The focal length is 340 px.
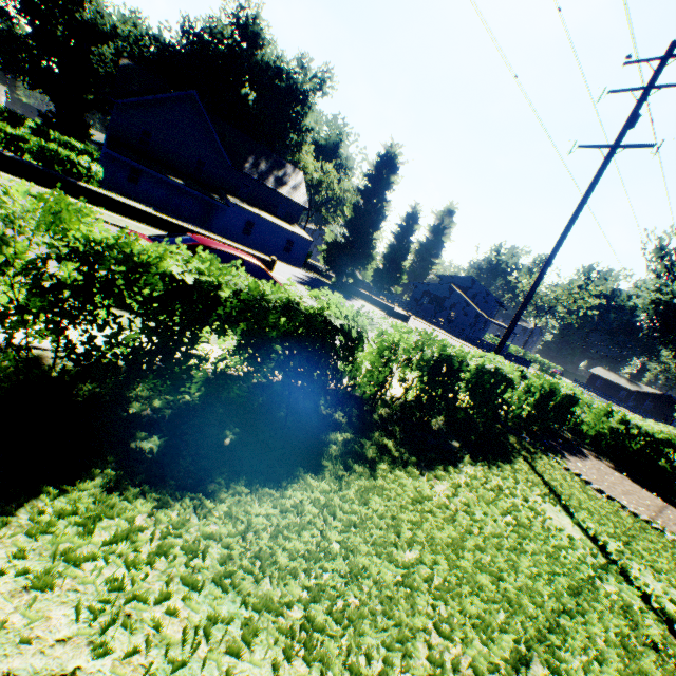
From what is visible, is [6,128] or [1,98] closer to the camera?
[6,128]

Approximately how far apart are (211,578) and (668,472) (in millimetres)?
15372

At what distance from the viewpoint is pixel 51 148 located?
14.7m

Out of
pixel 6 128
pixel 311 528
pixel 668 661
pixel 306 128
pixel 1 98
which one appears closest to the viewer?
pixel 311 528

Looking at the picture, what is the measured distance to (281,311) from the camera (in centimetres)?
427

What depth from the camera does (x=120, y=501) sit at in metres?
2.67

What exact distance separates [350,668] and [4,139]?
68.0 ft

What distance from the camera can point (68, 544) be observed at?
7.34 feet

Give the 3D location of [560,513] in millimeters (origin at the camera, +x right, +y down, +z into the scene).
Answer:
(4070, 3219, 6188)

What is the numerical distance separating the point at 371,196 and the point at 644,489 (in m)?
32.7

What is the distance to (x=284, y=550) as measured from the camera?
2.87 metres

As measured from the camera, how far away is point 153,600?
84.7 inches

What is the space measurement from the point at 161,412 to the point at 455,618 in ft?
11.8

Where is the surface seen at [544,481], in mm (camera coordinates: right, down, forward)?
(4446, 3082, 7277)

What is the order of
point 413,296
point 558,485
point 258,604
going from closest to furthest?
point 258,604 → point 558,485 → point 413,296

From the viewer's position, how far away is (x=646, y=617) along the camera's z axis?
14.1 feet

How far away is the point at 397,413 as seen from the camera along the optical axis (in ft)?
24.2

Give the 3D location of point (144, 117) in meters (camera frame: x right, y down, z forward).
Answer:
(-17.57, -19.96, 30.64)

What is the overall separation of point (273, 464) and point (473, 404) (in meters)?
6.27

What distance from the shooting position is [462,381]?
9.45 meters

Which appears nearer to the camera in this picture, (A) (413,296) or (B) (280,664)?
(B) (280,664)

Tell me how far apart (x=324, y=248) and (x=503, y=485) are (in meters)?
33.7

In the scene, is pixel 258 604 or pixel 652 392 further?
pixel 652 392
